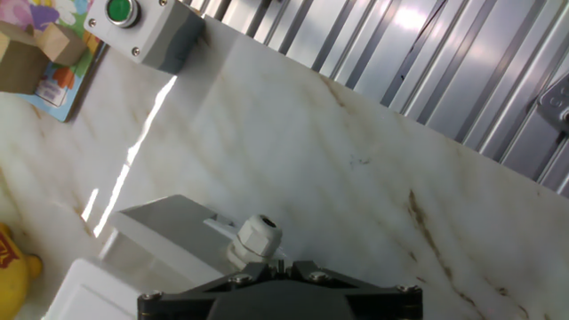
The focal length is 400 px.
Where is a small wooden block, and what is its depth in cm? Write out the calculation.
Pixel: (62, 44)
Edge pixels: (48, 57), (73, 32)
Apparent size = sqrt((73 - 48)^2 + (57 - 32)^2) = 35 px
True size: about 3.7 cm
Distance = focal length * true size / apparent size = 400 * 3.7 / 35 = 42.3 cm
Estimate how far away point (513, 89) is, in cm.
38.3
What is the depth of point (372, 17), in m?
0.403
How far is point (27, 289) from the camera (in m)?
0.444
